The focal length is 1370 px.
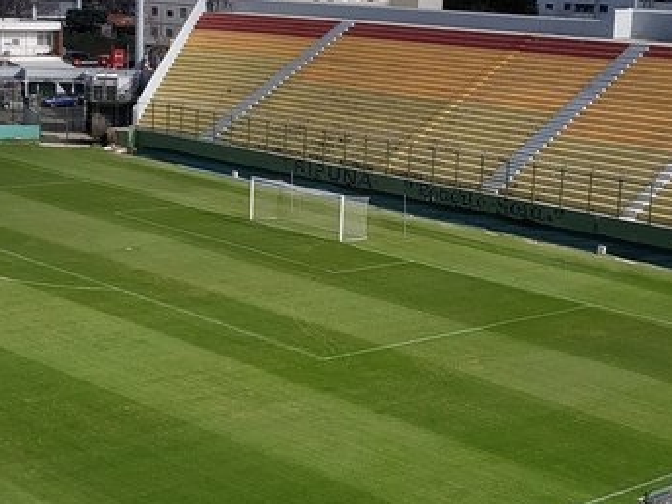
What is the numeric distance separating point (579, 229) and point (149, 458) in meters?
24.0

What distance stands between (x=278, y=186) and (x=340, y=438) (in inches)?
871

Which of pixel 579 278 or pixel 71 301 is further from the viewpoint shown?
pixel 579 278

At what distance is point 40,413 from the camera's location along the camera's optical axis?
21.9 meters

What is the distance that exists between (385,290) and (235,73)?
29.4 m

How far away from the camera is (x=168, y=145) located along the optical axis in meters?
55.7

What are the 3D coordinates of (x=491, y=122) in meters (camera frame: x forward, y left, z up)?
(49.21, -5.57, 4.67)

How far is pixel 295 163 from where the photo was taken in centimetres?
4967

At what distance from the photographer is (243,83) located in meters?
58.6

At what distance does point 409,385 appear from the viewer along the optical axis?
80.6ft

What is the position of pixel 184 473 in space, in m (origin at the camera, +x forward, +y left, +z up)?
(19.68, 2.18, -3.19)

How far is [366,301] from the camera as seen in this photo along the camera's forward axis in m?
30.9

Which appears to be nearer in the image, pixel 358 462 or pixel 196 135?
pixel 358 462

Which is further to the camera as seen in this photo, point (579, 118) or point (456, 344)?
point (579, 118)

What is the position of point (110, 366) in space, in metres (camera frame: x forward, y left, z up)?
(24.77, 4.10, -2.08)

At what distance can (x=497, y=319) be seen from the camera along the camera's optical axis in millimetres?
29998

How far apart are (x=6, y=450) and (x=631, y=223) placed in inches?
970

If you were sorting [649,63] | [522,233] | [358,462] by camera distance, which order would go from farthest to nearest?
[649,63], [522,233], [358,462]

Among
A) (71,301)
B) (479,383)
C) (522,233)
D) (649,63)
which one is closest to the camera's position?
(479,383)

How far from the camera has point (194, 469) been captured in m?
19.9

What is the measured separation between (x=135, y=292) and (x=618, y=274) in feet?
42.5

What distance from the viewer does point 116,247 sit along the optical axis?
35.6 meters

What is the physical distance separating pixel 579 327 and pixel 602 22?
87.7ft
